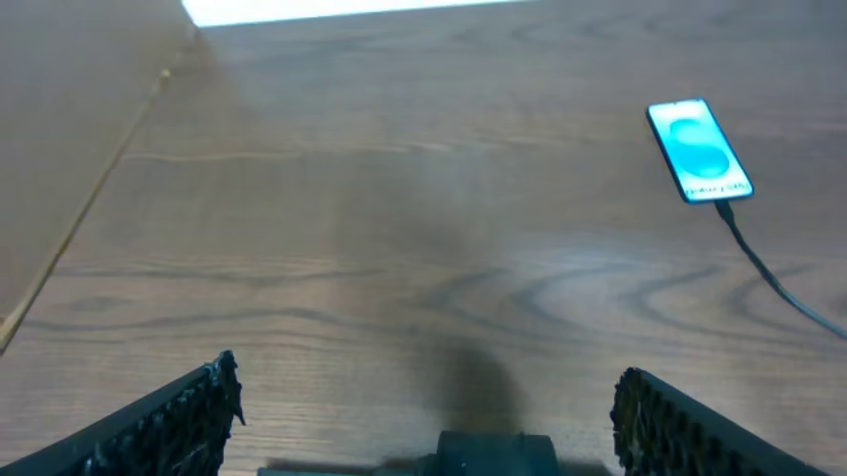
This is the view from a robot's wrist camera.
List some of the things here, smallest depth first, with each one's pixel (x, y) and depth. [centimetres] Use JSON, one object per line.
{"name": "black charging cable", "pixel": [723, 206], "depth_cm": 47.9}
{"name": "smartphone", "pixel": [704, 167], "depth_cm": 50.4}

